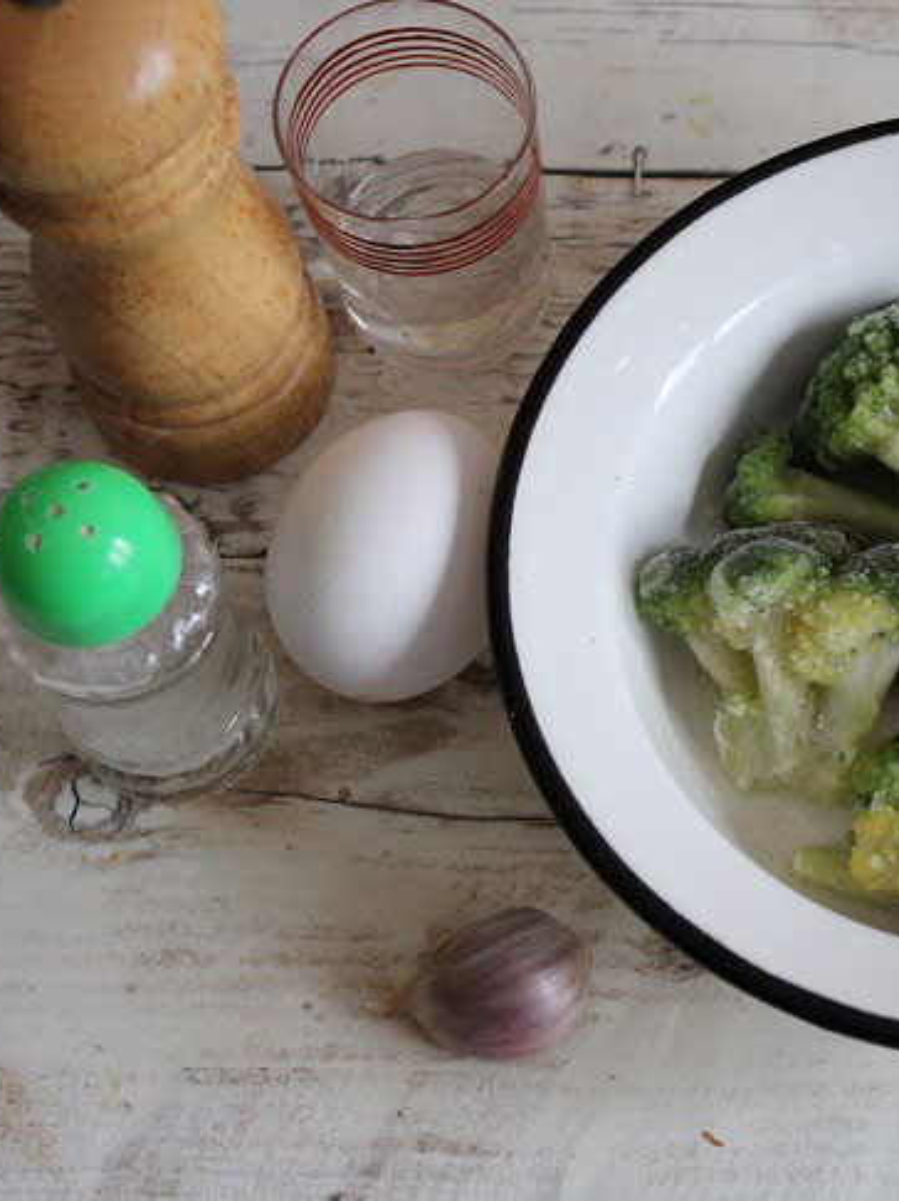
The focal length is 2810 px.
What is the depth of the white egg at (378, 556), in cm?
61.0
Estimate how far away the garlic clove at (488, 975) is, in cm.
61.2
